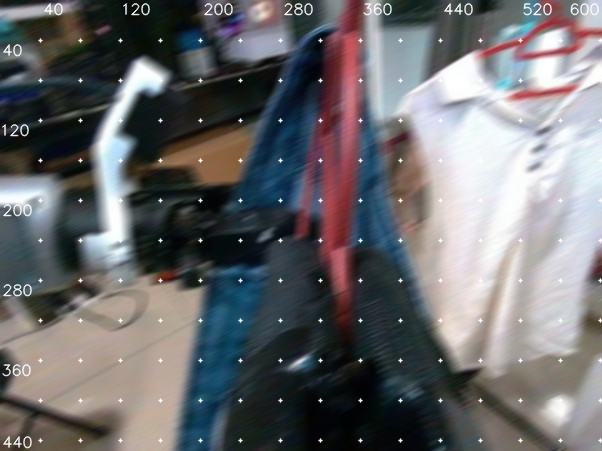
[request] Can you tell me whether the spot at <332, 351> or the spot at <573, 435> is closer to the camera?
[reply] The spot at <332, 351>
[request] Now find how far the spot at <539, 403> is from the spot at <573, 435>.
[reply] Approximately 0.138 m
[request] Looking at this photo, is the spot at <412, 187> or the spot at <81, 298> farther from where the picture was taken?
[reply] The spot at <81, 298>
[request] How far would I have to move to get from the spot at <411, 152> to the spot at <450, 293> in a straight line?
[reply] Approximately 0.252 m
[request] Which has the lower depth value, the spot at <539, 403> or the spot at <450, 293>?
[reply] The spot at <450, 293>
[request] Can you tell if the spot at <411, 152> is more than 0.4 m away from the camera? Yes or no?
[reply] Yes
